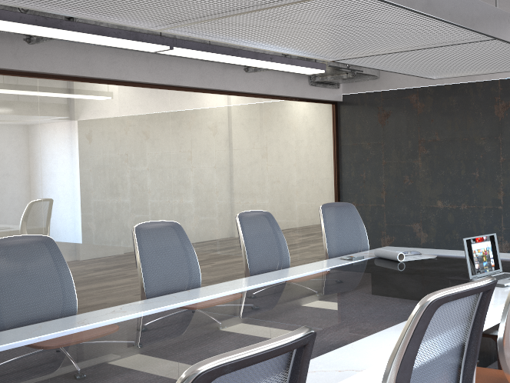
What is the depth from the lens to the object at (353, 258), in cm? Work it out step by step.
Opposite edges: (341, 258), (364, 258)
Actual span parallel to the image plane ~ 18.6 cm
Apparent span = 364 - 341 = 23 px
Focal length ~ 680 px
Depth = focal length * actual span / apparent span = 680 * 18.6 / 23 = 549.9 cm
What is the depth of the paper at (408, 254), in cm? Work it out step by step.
Opposite edges: (373, 252), (436, 258)
Actual span parallel to the image plane ~ 51.2 cm
Apparent span = sqrt((436 - 373)**2 + (258 - 252)**2) = 63 px
Depth = focal length * actual span / apparent span = 680 * 51.2 / 63 = 552.6 cm
